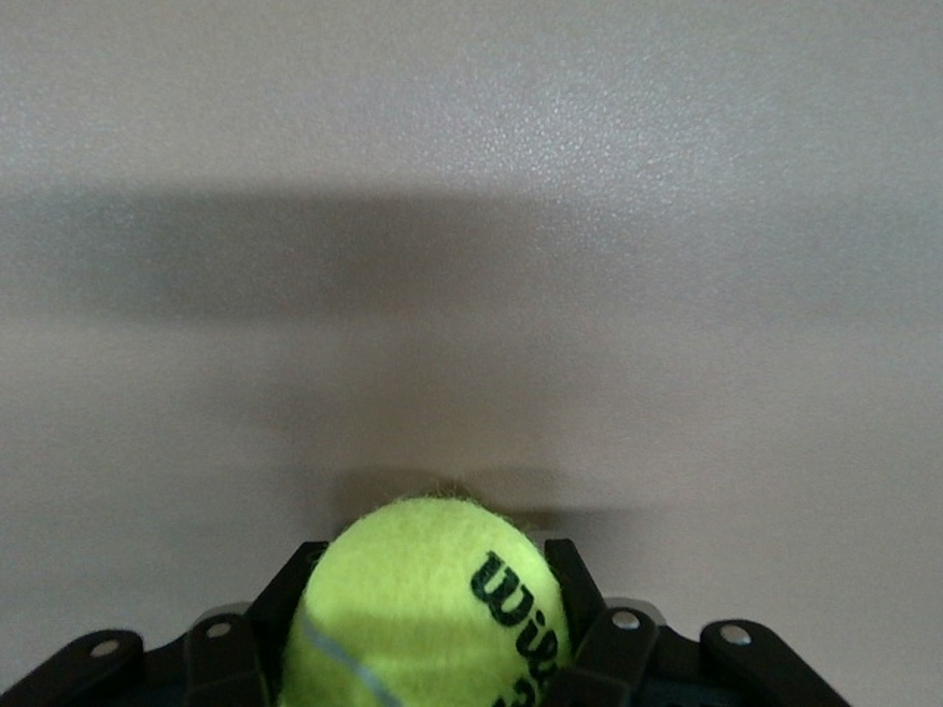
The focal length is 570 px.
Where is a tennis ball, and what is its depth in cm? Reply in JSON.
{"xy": [430, 607], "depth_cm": 10.9}
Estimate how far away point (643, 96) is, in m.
0.123
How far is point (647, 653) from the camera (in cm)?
10.1
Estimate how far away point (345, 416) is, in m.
0.141
